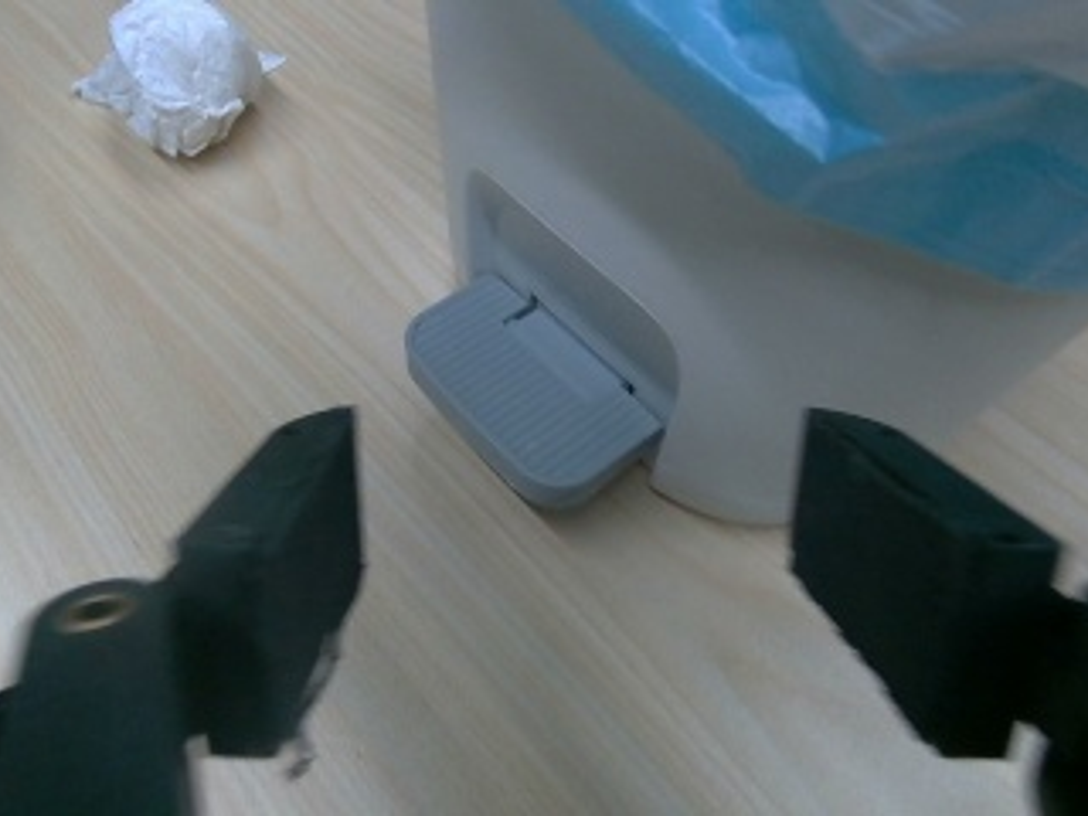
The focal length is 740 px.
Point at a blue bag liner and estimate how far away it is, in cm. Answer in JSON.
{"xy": [1055, 188], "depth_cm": 9.7}
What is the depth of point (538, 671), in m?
0.18
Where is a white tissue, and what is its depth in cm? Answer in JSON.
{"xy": [185, 66], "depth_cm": 25.4}
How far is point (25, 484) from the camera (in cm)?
20.3
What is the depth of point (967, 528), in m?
0.07
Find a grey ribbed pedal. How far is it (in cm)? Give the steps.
Pixel: (549, 416)
Endpoints: (471, 444), (577, 338)
Size in pixels = √((577 - 471)² + (444 - 338)²) = 150 px
Physical size ≈ 4.1 cm
Distance from the camera = focal length · physical size / size in pixels = 740 · 4.1 / 150 = 20.2 cm
